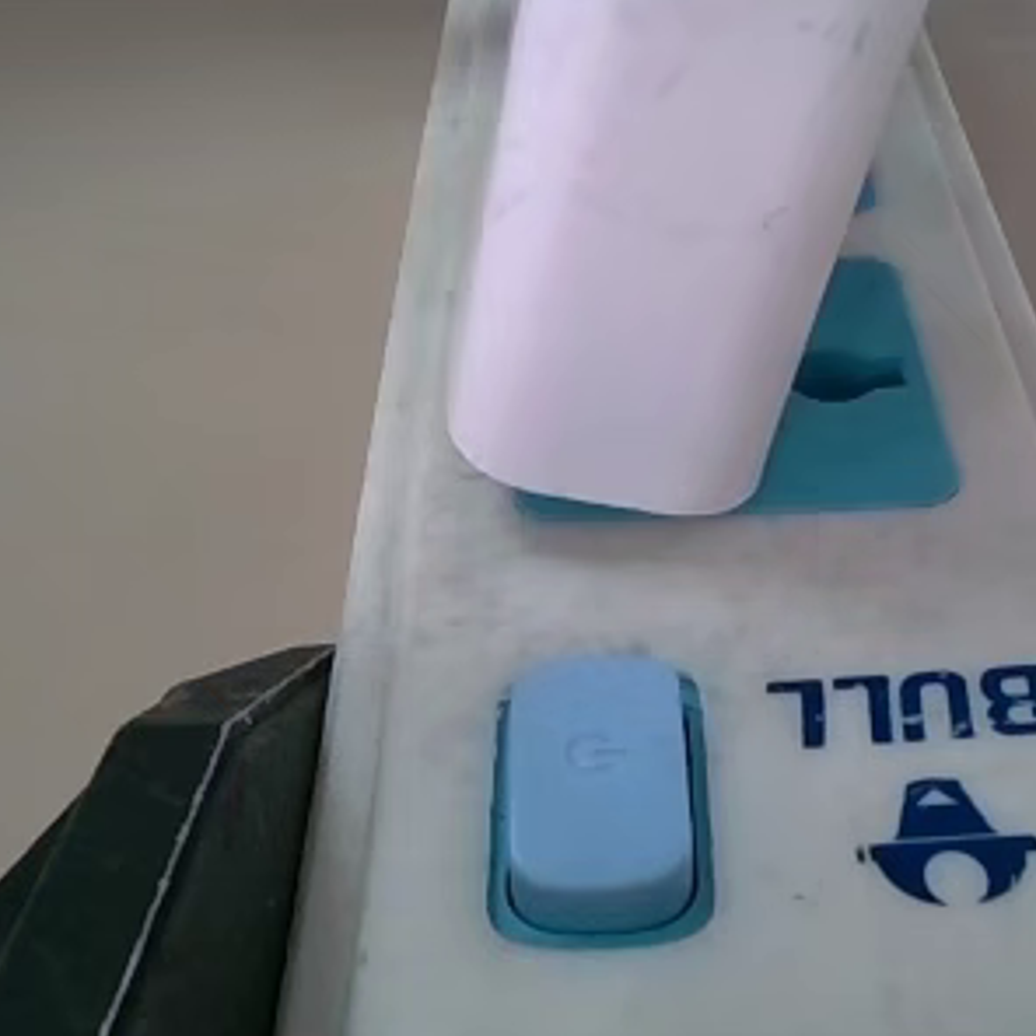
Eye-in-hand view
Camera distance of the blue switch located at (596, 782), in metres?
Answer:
Estimated at 0.08 metres.
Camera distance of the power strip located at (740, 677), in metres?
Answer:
Estimated at 0.09 metres.
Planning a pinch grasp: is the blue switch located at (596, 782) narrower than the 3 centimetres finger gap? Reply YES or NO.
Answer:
YES.
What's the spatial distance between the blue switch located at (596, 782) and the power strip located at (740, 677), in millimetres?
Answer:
About 13 millimetres, straight-line.
